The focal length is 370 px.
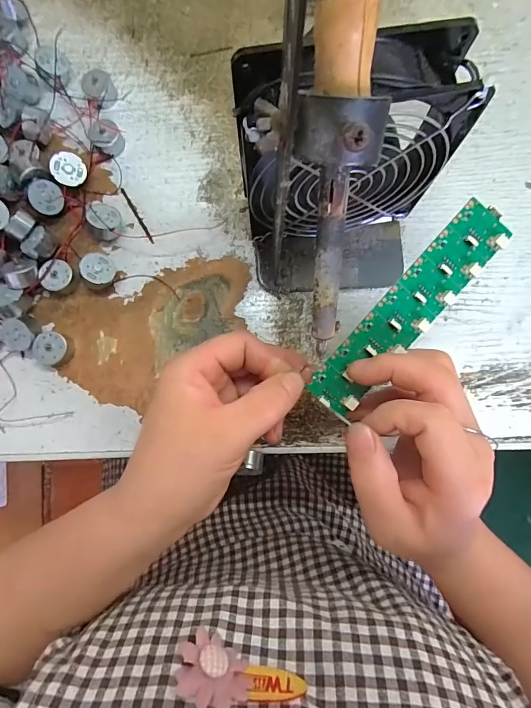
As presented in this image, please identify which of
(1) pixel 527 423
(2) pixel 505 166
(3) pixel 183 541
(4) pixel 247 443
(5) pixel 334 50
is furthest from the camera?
(3) pixel 183 541

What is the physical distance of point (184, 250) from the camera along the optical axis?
0.28m

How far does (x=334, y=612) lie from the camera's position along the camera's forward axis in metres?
0.22

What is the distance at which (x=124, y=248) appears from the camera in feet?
0.94

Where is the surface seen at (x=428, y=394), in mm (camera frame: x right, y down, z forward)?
(82, 20, 187)

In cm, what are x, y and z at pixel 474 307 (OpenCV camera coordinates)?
(15.6, -3.5, 27.7)

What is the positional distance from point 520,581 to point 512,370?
0.14 metres

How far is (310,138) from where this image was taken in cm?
13.0

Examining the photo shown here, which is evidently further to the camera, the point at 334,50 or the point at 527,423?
the point at 527,423

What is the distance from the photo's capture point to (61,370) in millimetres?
273

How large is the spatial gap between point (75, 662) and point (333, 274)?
231 millimetres

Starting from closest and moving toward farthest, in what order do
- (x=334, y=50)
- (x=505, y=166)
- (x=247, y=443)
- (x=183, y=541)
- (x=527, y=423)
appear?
1. (x=334, y=50)
2. (x=247, y=443)
3. (x=527, y=423)
4. (x=505, y=166)
5. (x=183, y=541)

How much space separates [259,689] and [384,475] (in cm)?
12.0

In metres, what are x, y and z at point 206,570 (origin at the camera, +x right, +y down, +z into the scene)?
(-0.049, 0.180, 0.307)

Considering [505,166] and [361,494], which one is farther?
[505,166]

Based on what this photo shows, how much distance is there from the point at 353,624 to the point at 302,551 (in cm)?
9.7

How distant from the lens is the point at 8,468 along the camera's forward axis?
551 millimetres

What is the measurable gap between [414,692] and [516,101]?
41.3 centimetres

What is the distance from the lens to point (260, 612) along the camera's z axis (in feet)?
0.72

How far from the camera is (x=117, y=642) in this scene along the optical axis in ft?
0.65

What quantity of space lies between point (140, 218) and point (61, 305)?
0.294 ft

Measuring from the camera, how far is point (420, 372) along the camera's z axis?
0.618 feet

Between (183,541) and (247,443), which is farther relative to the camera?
(183,541)
